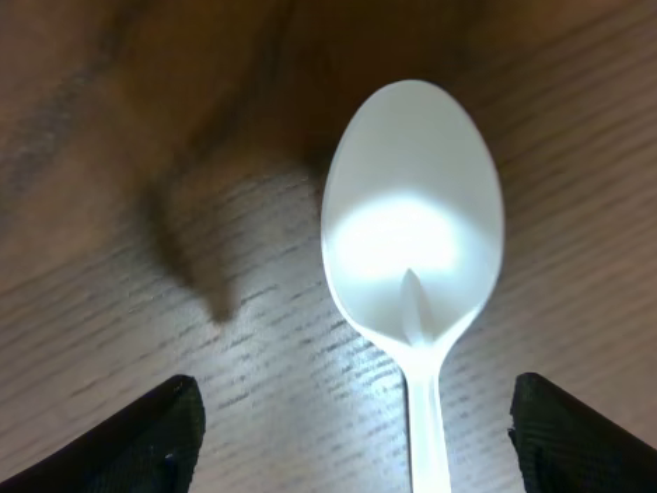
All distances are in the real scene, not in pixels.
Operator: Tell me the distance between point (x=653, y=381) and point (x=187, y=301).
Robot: ~0.127 metres
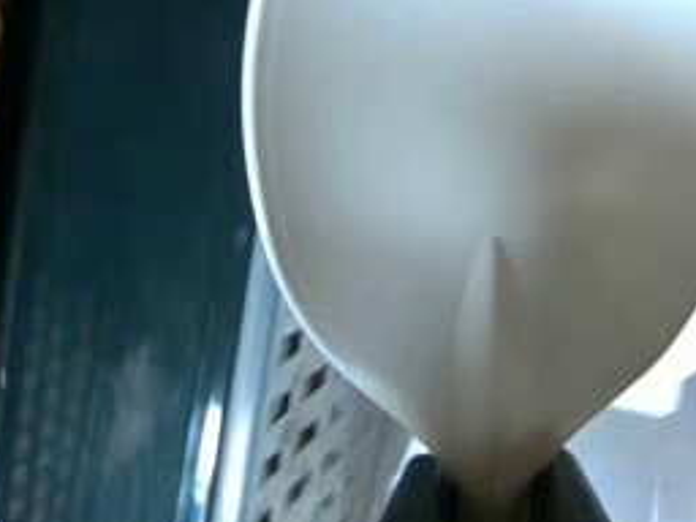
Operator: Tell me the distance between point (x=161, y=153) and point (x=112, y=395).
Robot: ~0.077 metres
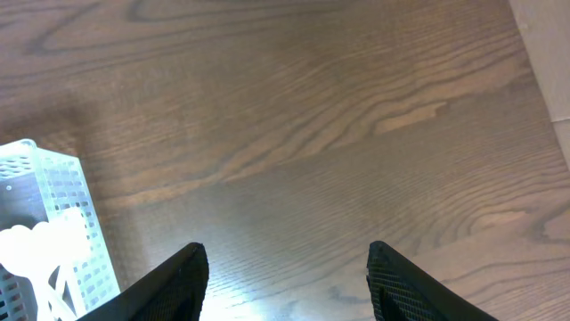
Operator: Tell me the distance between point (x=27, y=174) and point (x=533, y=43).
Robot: ~0.751 metres
